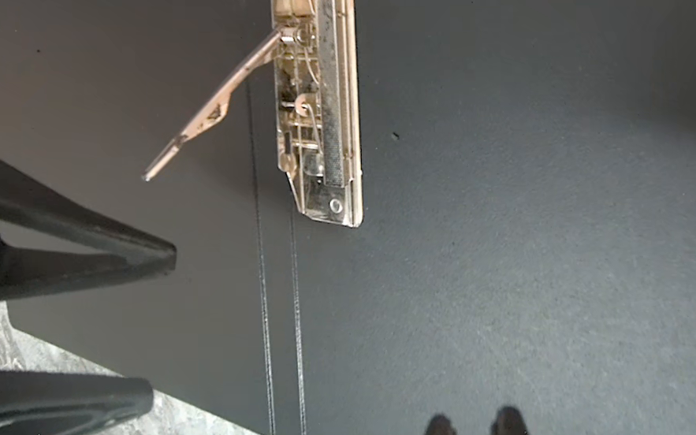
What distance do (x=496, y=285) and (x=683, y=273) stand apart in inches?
2.36

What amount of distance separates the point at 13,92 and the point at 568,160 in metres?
0.322

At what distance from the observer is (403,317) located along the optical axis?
20.5cm

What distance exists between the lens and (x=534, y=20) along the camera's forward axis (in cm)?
14.4

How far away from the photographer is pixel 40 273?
225 millimetres

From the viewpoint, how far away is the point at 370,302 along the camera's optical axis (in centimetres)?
21.3

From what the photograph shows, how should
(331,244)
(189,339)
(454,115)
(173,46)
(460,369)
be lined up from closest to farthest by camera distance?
(454,115), (460,369), (331,244), (173,46), (189,339)

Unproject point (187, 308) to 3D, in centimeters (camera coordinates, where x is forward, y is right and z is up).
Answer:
(28.8, -7.3, -3.9)

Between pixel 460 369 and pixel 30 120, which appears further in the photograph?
pixel 30 120

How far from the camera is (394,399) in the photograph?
8.56 inches

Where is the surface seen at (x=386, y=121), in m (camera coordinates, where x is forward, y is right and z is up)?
(0.187, 0.014, 0.032)

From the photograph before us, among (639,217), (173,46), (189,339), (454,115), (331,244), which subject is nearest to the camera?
(639,217)

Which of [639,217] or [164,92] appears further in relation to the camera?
[164,92]

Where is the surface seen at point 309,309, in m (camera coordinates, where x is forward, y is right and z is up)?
(0.235, -0.013, -0.034)

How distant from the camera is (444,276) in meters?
0.188

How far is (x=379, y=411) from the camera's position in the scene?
0.736 ft

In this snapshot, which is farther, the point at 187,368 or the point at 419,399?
the point at 187,368

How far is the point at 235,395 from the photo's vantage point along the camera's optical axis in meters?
0.280

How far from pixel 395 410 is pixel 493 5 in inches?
5.86

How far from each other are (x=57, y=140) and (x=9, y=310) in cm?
13.8

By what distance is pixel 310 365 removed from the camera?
243mm

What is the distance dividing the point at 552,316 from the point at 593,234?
30 mm

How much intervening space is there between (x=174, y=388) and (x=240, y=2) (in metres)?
0.190
